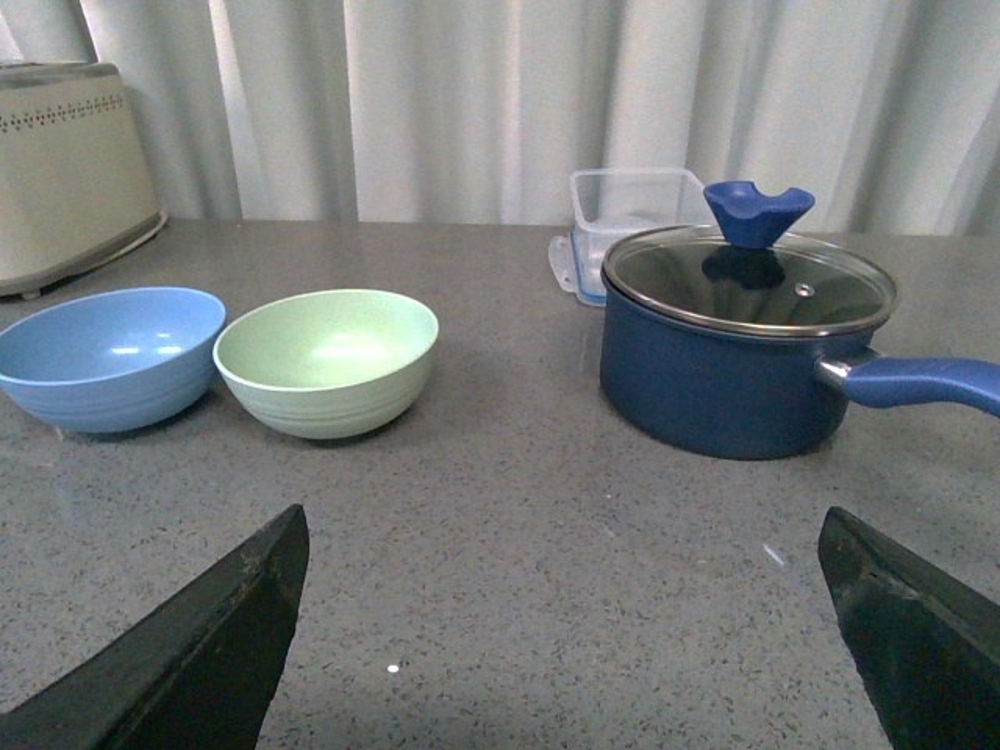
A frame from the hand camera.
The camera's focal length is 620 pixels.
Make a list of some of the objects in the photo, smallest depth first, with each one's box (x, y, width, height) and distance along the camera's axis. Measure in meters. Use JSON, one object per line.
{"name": "dark blue pot", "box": [600, 278, 273, 181], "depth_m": 0.343}
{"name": "blue bowl", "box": [0, 288, 225, 145], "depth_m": 0.438}
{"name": "light green bowl", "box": [212, 289, 227, 150], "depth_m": 0.439}
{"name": "beige toaster", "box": [0, 62, 166, 235], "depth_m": 0.602}
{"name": "white curtain", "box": [0, 0, 1000, 234], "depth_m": 0.714}
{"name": "clear plastic container", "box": [548, 167, 168, 139], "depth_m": 0.732}

